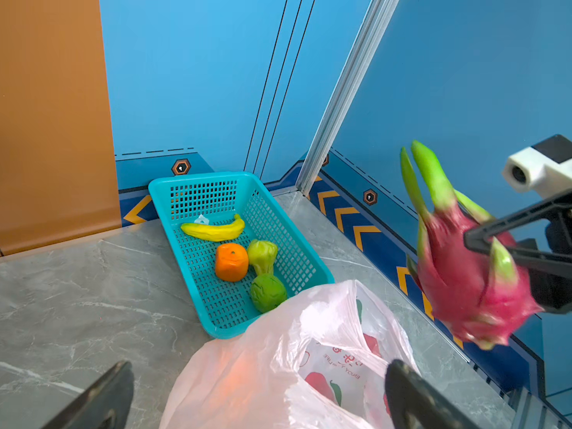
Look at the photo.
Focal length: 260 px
Tell me how far the end effector's fingertips are from the magenta dragon fruit.
[A] 229 mm
[B] 160 mm
[C] 469 mm
[D] 328 mm

[A] 229 mm

What translation of the gripper, in its own frame, lands the fingertips on the plastic bag seen at <244, 411>?
[A] 11 mm to the left, 131 mm down, 64 mm forward
[B] 11 mm to the left, 131 mm up, 64 mm forward

[A] 11 mm to the left, 131 mm down, 64 mm forward

what sideways move puts the gripper in line with the orange?
[A] 52 mm to the right
[B] 52 mm to the left

[B] 52 mm to the left

